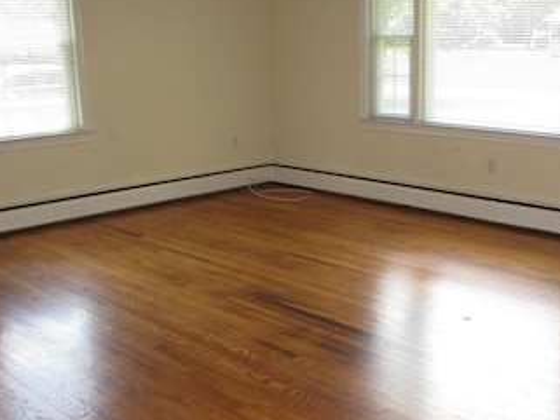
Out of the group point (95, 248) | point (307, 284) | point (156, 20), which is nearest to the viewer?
point (307, 284)

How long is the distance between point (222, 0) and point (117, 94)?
53.4 inches

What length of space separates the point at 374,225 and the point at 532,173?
1229 mm

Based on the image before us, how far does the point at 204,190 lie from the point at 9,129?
1842 mm

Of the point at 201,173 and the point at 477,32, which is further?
the point at 201,173

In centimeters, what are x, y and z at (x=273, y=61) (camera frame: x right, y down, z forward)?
(-6, -142, 743)

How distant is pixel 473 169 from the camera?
19.4 ft

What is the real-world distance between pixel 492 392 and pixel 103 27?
4.43 m

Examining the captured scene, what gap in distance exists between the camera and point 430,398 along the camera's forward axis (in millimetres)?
3125

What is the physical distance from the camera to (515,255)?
500 cm

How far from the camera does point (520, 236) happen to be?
544 cm

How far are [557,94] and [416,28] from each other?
1.31 metres

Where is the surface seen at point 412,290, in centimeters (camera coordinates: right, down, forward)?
(76, 46, 439)

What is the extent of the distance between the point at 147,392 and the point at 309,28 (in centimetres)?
450

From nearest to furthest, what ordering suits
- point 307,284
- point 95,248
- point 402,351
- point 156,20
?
point 402,351 < point 307,284 < point 95,248 < point 156,20

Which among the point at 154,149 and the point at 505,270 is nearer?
the point at 505,270

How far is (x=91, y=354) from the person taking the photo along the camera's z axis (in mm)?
3659

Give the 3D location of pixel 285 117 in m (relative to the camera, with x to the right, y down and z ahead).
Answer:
(0.05, -0.89, 7.43)

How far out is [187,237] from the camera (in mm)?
5653

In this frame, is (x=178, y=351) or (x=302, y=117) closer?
(x=178, y=351)

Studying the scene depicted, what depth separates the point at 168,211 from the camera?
6.50 meters

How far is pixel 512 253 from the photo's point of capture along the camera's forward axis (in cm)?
504

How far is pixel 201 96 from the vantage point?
698cm
